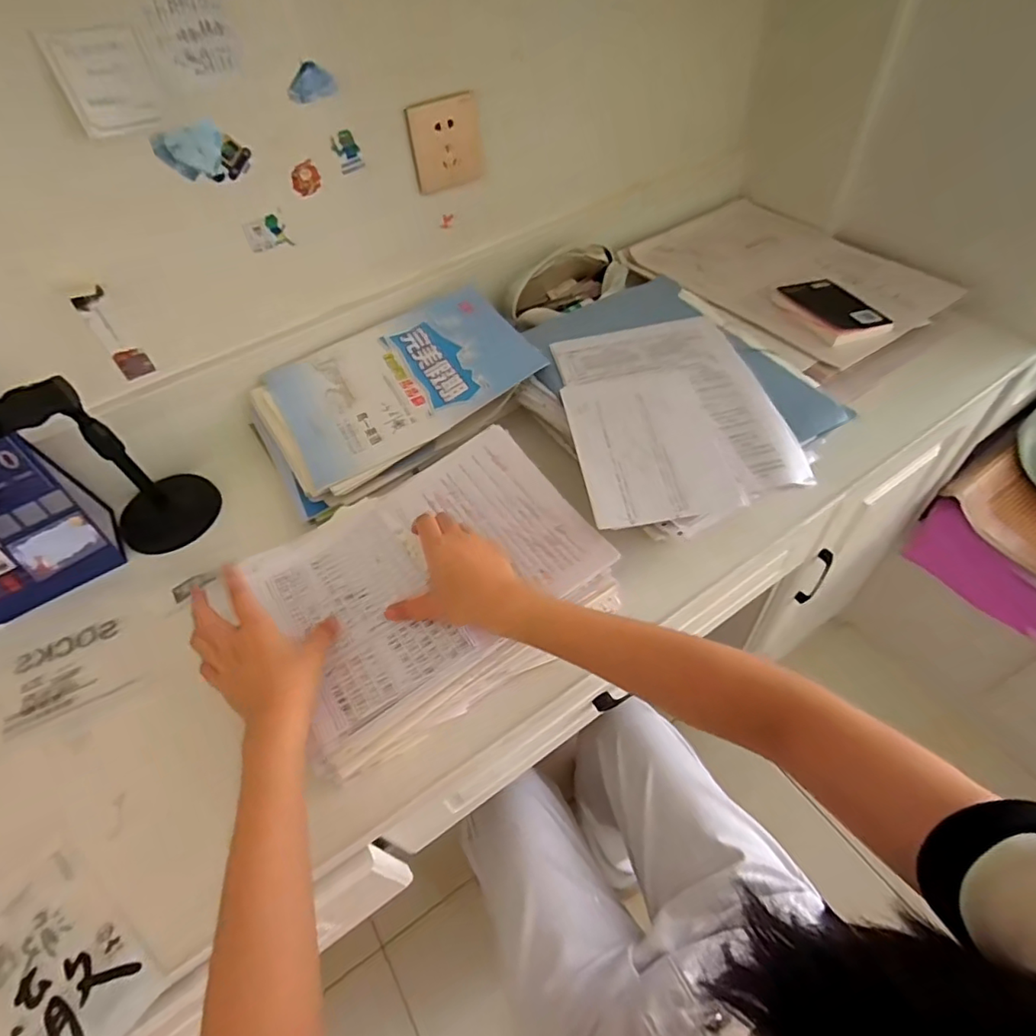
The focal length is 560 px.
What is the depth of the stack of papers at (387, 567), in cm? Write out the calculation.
Edges: (315, 721), (619, 554)
True size ≈ 32.6 cm
Apparent size = sqrt((619 - 315)^2 + (721 - 554)^2) = 347 px
Distance from the camera = focal length * true size / apparent size = 560 * 32.6 / 347 = 52.6 cm
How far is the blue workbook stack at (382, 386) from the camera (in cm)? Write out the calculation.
Edges: (281, 458), (499, 314)
True size ≈ 31.6 cm
Apparent size = sqrt((499 - 281)^2 + (458 - 314)^2) = 261 px
Distance from the camera = focal length * true size / apparent size = 560 * 31.6 / 261 = 67.8 cm
